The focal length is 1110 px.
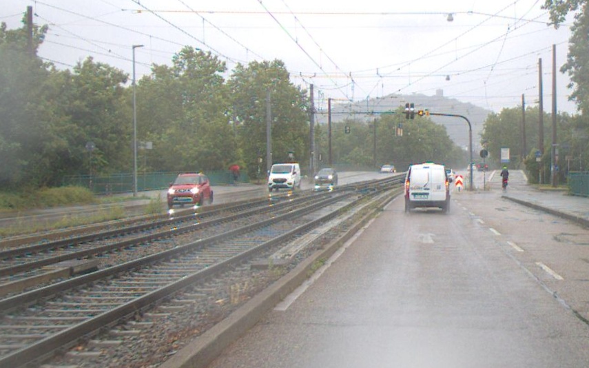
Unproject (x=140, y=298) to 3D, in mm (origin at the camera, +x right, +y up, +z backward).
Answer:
(-1917, -1365, -14416)

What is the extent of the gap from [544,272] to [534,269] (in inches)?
28.2

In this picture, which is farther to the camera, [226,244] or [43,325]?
[226,244]

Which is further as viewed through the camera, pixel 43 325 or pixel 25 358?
pixel 43 325

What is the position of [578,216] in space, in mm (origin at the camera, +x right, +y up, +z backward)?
(8902, -965, -34262)

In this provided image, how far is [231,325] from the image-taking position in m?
10.3

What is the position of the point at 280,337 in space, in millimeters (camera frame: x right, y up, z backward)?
(-126, -1357, -10462)

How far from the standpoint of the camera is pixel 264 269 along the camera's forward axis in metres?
16.9

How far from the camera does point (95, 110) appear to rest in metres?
75.1

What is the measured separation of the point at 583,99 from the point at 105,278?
147 feet

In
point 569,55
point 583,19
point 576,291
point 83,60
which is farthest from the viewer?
point 83,60

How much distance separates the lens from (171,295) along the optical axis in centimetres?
1382

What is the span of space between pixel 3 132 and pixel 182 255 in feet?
95.0

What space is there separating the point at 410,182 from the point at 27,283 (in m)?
27.5

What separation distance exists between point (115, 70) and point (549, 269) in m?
61.1

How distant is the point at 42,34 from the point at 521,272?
195ft

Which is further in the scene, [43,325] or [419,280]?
[419,280]

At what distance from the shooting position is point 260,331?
35.7ft

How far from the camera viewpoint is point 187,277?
1736 cm

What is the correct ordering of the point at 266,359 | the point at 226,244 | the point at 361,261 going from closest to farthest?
the point at 266,359
the point at 361,261
the point at 226,244

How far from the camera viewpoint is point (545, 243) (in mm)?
23870

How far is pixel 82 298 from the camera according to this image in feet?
47.4

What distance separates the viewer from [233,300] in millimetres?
12894
